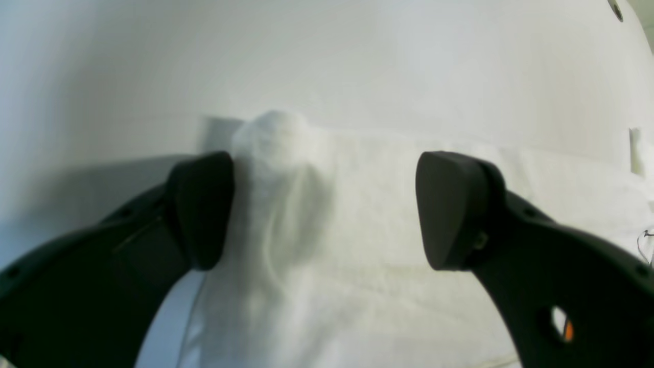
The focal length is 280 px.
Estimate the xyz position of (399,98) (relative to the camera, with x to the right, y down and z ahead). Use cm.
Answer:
(4.2, -5.6, 17.4)

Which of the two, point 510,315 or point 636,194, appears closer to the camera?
point 510,315

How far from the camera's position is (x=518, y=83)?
0.789 feet

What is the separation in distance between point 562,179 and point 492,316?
0.153m

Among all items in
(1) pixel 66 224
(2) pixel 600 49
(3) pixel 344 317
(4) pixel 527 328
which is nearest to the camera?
(4) pixel 527 328

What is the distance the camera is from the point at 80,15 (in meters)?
0.107

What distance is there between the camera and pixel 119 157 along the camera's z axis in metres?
0.104

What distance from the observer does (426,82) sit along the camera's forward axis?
0.618 feet

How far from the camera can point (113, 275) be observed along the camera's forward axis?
59 mm

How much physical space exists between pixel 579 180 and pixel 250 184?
30.0 cm

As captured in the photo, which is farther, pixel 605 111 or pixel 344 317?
pixel 605 111

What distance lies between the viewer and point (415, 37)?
0.630 feet

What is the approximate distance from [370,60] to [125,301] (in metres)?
0.165

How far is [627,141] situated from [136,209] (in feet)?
1.583

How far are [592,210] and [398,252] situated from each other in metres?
0.236

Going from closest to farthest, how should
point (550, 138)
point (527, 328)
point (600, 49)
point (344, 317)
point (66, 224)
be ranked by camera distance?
point (527, 328) → point (66, 224) → point (344, 317) → point (550, 138) → point (600, 49)

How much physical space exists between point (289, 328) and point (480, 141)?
0.585ft

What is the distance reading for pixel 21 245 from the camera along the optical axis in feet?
0.287

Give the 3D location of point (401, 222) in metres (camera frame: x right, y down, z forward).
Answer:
(0.039, 0.020, 0.156)

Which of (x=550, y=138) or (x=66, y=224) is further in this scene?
(x=550, y=138)

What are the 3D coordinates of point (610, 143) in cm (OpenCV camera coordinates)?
(31.0, -4.8, 30.4)

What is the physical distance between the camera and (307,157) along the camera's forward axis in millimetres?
139

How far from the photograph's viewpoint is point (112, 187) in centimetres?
10.2
